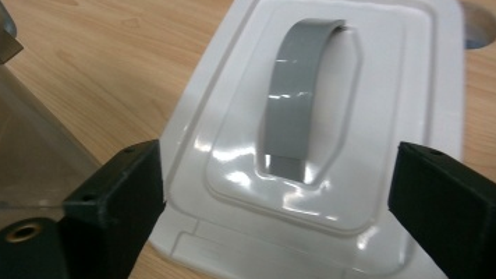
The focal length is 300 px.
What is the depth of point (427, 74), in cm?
19.1
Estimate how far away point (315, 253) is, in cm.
15.7
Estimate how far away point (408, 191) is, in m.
0.090
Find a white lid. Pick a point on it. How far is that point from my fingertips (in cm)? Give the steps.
Where the fingertips would meet: at (270, 162), depth ≈ 11.2 cm
White lid: at (304, 240), depth ≈ 16.1 cm
Forward = object depth - fingertip depth = 16.1 - 11.2 = 4.9 cm
Right of the fingertips ≈ 2.2 cm
Down from the fingertips ≈ 4.4 cm
Straight-line distance = sqrt(forward^2 + right^2 + down^2) = sqrt(4.9^2 + 2.2^2 + 4.4^2) = 6.9 cm
